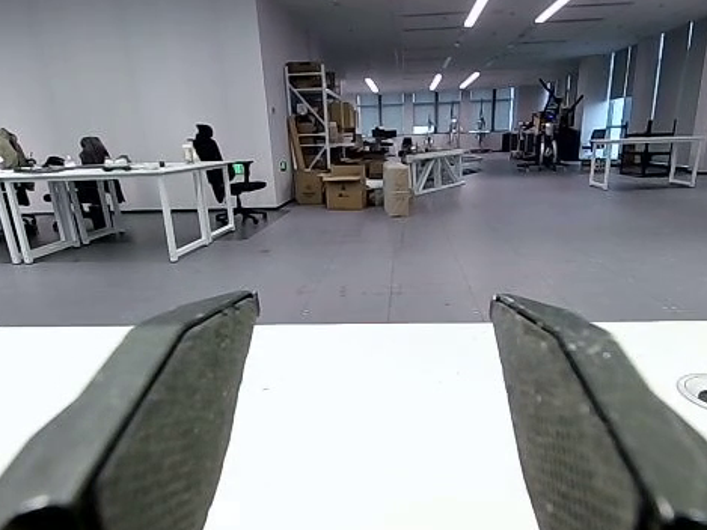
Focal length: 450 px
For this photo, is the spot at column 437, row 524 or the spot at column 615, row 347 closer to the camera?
spot at column 615, row 347
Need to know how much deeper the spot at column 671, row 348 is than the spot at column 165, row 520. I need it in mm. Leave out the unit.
320
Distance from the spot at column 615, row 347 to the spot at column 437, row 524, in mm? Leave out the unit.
202
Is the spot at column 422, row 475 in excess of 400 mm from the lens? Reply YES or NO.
NO
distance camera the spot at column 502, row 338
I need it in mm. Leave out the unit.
89
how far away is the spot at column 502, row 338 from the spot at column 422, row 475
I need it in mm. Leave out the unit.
205
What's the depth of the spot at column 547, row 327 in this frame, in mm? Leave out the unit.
71
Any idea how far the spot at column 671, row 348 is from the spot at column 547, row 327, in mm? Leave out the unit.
404
